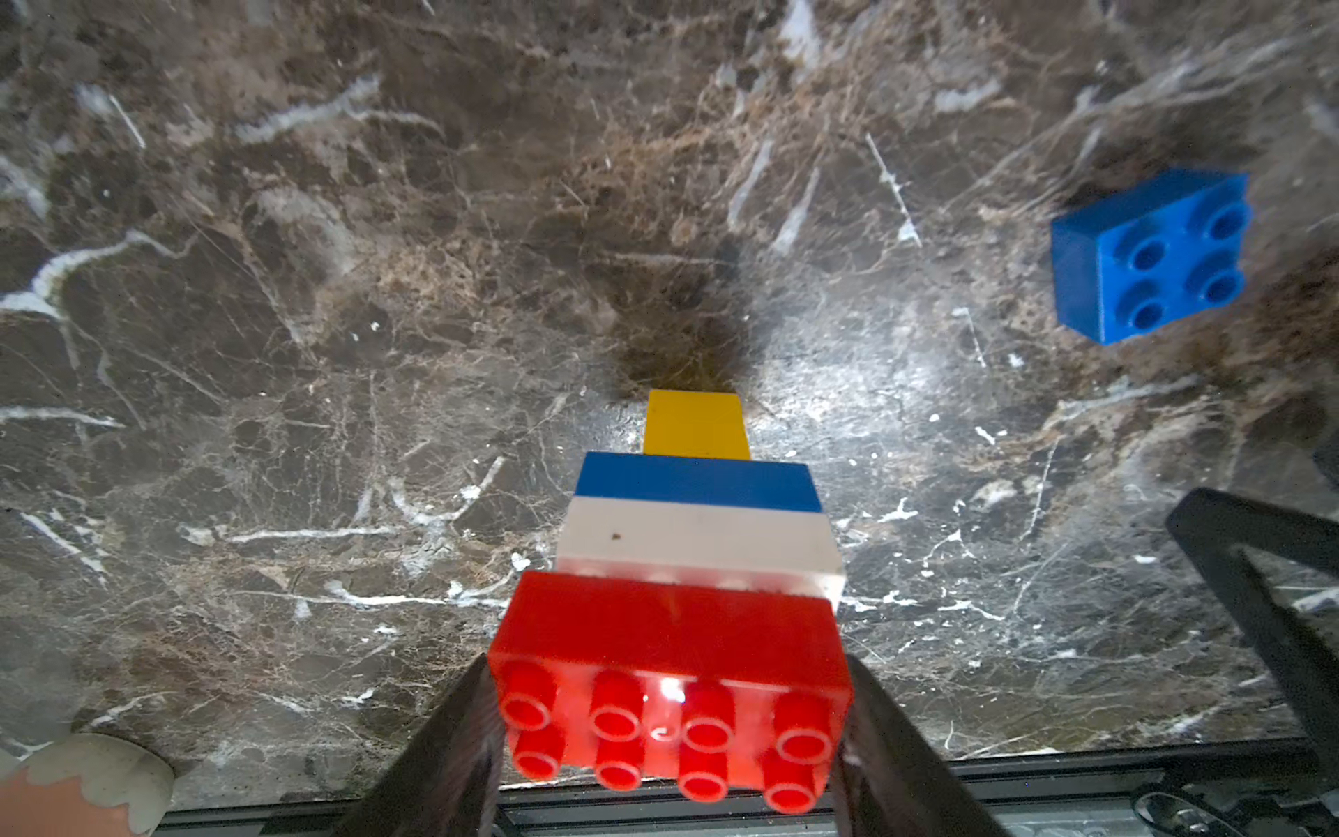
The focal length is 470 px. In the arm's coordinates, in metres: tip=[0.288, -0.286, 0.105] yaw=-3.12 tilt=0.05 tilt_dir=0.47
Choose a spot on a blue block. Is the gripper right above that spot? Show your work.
Blue block: pixel (1146, 251)
Spot straight below the gripper: (664, 686)
Gap right in the image ~ 0.121 m
Gap up in the image ~ 0.068 m
Image right, in the arm's axes = (cos(yaw), sin(yaw)) = (cos(-3.12), sin(-3.12)) = (-1.000, -0.022)
Image up, in the arm's axes = (-sin(yaw), cos(yaw)) = (0.022, -1.000)
Move = gap right * image right + gap up * image up = 0.121 * (-1.000, -0.022) + 0.068 * (0.022, -1.000) = (-0.120, -0.071) m
Goal = tip + move = (0.288, -0.286) + (-0.120, -0.071) = (0.168, -0.357) m
Distance to move = sqrt((-0.120)**2 + (-0.071)**2) = 0.139 m
Lined up (within 0.02 m)? 0.139 >= 0.02, so no
